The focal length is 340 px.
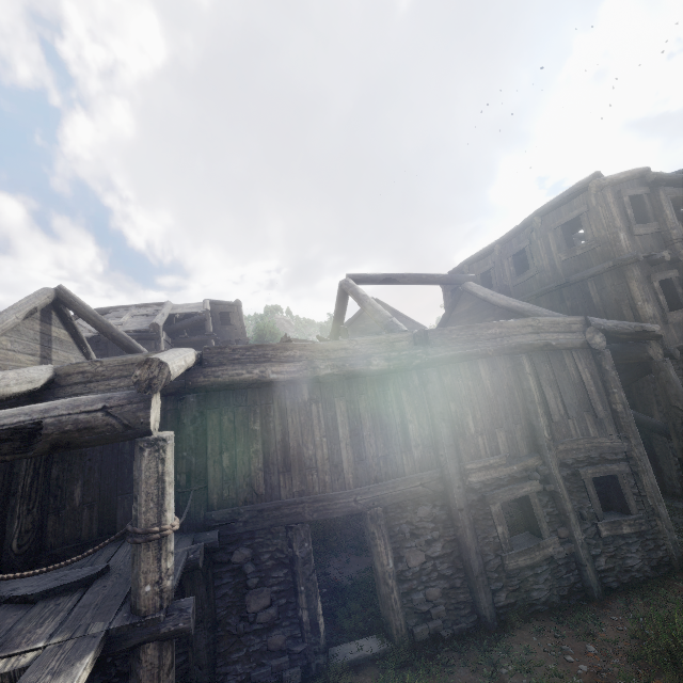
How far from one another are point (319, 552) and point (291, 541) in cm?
428

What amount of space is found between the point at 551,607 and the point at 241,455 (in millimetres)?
6697

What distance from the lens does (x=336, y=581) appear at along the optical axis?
8.23m

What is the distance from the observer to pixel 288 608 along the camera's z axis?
574 cm

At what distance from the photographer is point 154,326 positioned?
60.0 ft

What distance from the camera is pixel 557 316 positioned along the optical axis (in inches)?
357

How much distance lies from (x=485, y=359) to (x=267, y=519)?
219 inches

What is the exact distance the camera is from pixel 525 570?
6.79 m

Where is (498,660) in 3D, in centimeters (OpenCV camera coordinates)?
(255, 517, 554)

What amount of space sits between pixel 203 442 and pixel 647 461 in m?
9.80

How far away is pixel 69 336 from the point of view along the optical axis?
11195mm

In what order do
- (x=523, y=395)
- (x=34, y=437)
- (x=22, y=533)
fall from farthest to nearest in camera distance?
(x=523, y=395) > (x=22, y=533) > (x=34, y=437)

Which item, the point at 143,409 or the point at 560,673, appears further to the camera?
the point at 560,673

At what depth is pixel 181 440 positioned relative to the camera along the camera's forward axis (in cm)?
590

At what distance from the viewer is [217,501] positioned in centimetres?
588

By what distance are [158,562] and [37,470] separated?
3.26 metres

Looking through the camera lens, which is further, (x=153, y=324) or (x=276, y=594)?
(x=153, y=324)

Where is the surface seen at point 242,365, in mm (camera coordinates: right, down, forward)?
(-1866, 454, 6457)

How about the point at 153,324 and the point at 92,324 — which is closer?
the point at 92,324

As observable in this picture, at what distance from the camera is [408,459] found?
6.80 metres

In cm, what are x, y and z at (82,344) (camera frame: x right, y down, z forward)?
(-889, 9, 1173)

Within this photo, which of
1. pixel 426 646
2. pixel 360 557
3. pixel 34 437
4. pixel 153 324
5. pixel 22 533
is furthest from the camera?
pixel 153 324

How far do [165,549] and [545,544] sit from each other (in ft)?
23.3
